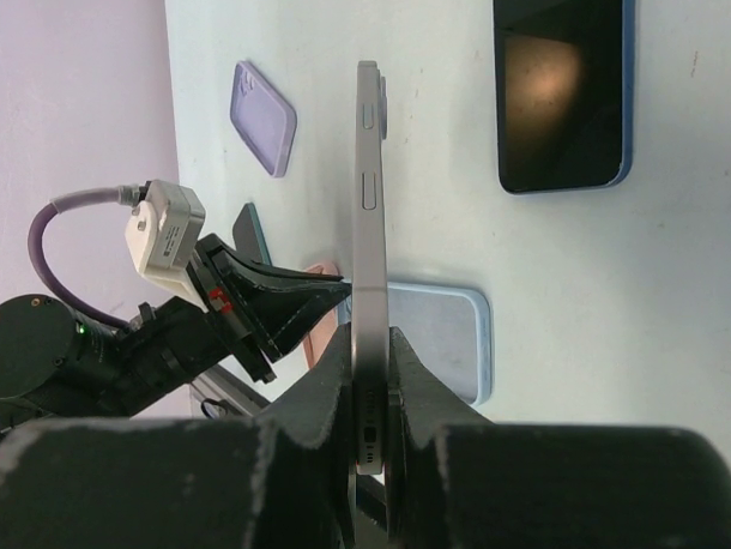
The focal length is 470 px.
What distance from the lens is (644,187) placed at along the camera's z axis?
0.204 meters

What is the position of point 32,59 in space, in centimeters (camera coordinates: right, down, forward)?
(-52.0, -33.6, 74.0)

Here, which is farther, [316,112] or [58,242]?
[58,242]

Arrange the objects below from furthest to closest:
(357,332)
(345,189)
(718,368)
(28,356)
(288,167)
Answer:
(288,167), (345,189), (28,356), (718,368), (357,332)

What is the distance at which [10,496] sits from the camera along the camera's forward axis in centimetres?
3.2

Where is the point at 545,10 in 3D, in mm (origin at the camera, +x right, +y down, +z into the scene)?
(88, -129, 226)

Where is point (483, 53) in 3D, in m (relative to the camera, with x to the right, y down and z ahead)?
(0.068, -0.128, 0.269)

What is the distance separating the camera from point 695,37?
0.596 ft

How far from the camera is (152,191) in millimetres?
276

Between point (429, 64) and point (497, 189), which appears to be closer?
point (497, 189)

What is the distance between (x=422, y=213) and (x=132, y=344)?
0.215 m

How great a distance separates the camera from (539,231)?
0.820 ft

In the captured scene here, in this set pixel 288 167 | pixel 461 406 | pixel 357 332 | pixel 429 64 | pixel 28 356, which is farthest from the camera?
pixel 288 167

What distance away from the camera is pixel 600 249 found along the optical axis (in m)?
0.223

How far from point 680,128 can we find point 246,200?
19.33 inches

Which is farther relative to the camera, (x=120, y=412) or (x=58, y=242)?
(x=58, y=242)

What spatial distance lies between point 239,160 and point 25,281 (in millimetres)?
447

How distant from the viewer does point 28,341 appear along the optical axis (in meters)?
0.262

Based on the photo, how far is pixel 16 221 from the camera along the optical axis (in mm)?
745

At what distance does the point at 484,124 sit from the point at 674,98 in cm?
10.3

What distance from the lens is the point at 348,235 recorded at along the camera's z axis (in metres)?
0.408

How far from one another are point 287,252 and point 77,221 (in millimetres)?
491

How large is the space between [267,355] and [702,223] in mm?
281
